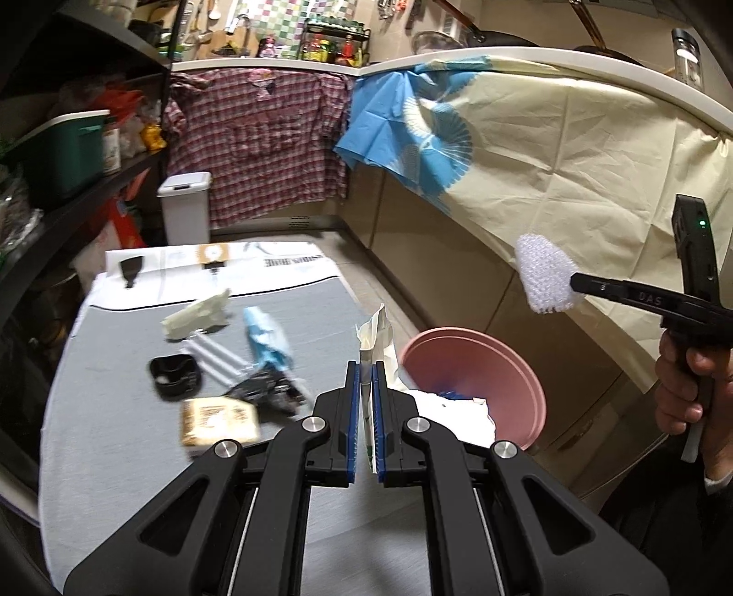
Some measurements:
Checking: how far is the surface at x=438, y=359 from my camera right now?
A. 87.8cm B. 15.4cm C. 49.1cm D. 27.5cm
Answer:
C.
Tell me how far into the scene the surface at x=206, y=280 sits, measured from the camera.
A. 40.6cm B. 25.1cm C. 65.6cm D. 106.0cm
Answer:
A.
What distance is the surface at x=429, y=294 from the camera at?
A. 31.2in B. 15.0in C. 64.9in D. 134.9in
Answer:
A.
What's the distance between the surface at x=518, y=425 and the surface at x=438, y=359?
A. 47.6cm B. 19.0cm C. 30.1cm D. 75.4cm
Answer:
B.
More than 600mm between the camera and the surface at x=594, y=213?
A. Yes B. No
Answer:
B.
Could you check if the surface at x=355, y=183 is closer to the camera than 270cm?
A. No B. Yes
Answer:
B.
